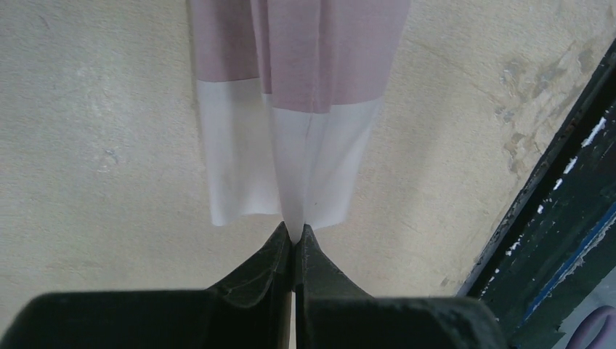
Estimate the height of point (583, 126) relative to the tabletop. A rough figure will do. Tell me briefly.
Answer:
It's 0cm up.
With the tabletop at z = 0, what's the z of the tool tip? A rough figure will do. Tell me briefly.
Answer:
The drop is 3cm.
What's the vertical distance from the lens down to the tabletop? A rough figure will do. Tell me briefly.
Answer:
The camera is at 14cm.
